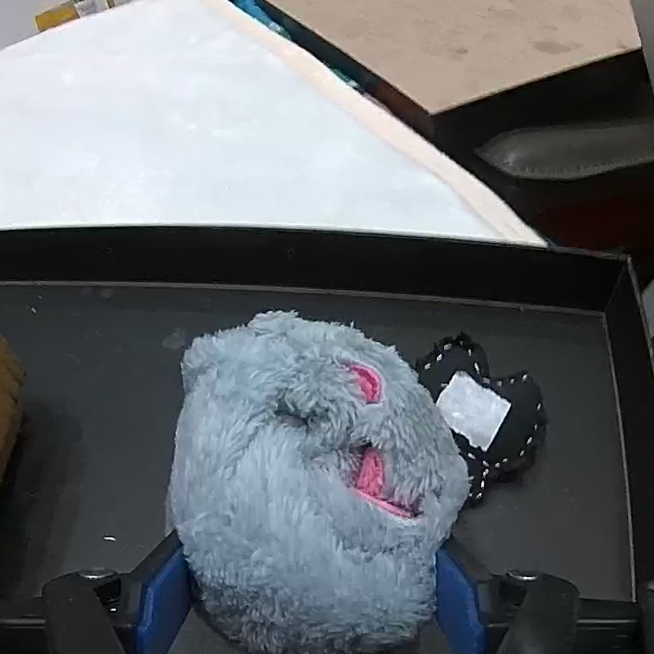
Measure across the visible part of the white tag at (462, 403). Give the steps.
Real size ≈ 2.4 cm
Endpoints: (442, 390), (498, 428)
Size in the image = sqrt((498 - 442)^2 + (428 - 390)^2) = 68 px
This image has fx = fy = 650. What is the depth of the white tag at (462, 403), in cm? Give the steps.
Distance = focal length * real size / size in the image = 650 * 2.4 / 68 = 22.9 cm
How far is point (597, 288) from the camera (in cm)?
25.8
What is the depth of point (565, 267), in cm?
25.5
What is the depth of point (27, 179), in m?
0.38
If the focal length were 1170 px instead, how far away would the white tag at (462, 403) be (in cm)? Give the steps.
Distance = focal length * real size / size in the image = 1170 * 2.4 / 68 = 41.3 cm
